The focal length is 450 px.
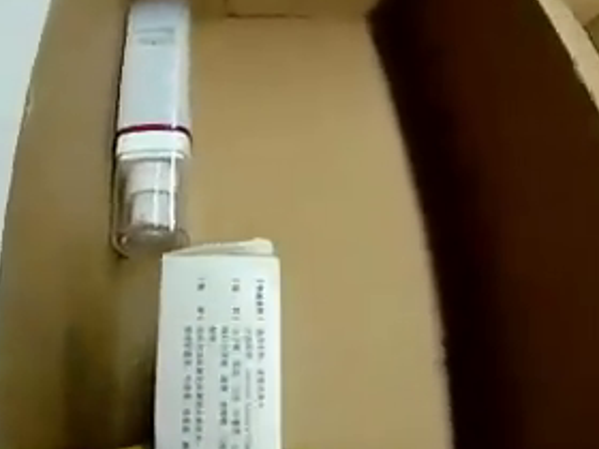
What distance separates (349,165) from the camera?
0.189 m

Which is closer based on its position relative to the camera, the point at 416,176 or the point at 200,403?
the point at 200,403

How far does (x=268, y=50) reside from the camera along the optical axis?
0.683ft

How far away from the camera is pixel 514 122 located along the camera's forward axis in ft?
0.493

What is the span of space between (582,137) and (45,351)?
0.531 feet

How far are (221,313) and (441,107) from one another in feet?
0.489

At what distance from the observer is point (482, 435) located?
0.504ft

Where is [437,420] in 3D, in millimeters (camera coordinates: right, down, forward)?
(55, 72, 155)

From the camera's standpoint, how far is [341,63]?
212mm

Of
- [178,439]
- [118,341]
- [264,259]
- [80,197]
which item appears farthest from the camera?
[118,341]

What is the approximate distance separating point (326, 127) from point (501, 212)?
0.083m

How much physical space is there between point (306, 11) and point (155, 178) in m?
0.129

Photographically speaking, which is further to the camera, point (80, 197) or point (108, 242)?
point (108, 242)

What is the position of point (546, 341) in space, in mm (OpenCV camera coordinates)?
(84, 37, 132)

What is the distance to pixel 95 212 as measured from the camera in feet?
0.447

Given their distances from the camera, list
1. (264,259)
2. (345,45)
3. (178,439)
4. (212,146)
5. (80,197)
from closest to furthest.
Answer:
(178,439) → (264,259) → (80,197) → (212,146) → (345,45)

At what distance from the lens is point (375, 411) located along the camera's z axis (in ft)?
0.504

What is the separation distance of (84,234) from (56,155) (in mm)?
29

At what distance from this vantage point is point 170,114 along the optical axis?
15.8 centimetres

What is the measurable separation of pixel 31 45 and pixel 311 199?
4.64 inches

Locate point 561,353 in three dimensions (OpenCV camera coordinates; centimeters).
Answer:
(8.7, 4.0, 12.5)

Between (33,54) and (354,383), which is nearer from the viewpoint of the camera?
(33,54)

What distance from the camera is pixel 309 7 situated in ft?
0.707
